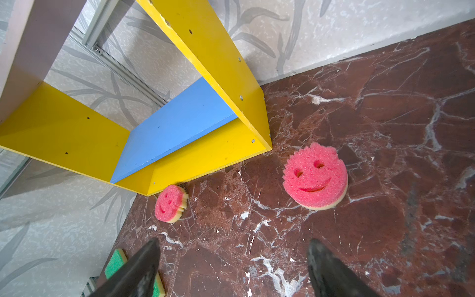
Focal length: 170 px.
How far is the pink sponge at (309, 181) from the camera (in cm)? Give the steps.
Real size ≈ 9.7 cm
Endpoints: (289, 194), (342, 162)
Size in pixels = √((342 − 289)² + (194 − 162)²) = 62 px
Depth = focal length × real size / size in pixels = 170 × 9.7 / 62 = 26.6 cm
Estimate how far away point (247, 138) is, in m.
0.447
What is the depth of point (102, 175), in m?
0.529
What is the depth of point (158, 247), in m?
0.095
